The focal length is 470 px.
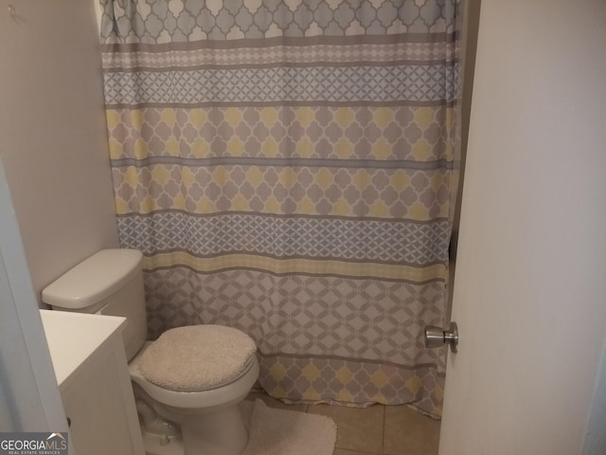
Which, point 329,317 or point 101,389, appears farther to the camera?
point 329,317

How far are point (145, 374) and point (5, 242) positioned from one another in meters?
1.33

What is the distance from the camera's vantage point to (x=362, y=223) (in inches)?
77.4

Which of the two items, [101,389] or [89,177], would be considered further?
[89,177]

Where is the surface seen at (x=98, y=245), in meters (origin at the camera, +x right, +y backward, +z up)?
(-0.87, -2.00, -0.07)

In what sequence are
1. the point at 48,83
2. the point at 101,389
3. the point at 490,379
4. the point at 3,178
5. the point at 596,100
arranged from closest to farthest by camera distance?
the point at 596,100 → the point at 3,178 → the point at 490,379 → the point at 101,389 → the point at 48,83

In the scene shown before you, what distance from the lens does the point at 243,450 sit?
1.96 meters

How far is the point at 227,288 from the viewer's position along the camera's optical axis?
219cm

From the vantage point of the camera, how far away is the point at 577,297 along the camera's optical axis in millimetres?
455

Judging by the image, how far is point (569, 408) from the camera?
0.47 meters

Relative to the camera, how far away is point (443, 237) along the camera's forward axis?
192 cm

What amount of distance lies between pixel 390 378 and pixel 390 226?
730mm

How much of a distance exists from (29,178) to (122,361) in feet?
2.34

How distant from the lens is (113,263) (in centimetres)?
185

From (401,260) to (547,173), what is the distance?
1.47m

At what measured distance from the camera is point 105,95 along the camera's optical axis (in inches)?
78.5

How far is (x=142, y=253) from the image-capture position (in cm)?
207

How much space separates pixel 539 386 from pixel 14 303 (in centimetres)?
62

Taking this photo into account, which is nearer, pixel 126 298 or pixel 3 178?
pixel 3 178

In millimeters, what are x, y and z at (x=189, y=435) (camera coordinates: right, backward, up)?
(-454, -1895, -834)

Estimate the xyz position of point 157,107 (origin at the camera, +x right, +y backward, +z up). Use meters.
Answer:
(-0.62, -2.01, 0.51)

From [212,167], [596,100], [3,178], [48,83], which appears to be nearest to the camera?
[596,100]

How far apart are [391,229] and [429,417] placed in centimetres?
89
